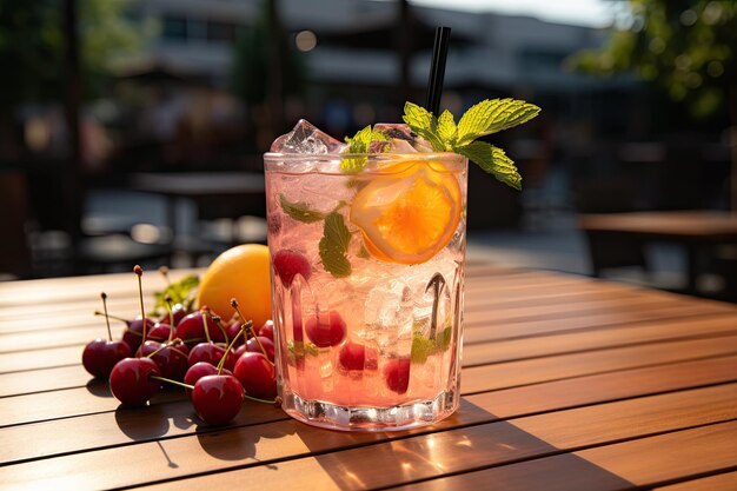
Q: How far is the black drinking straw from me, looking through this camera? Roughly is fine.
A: Looks like 552 millimetres.
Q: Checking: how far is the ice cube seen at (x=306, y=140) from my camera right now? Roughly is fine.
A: About 541 millimetres from the camera.
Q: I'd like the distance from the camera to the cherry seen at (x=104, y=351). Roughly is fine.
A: Around 578 millimetres.
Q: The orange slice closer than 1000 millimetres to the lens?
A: yes
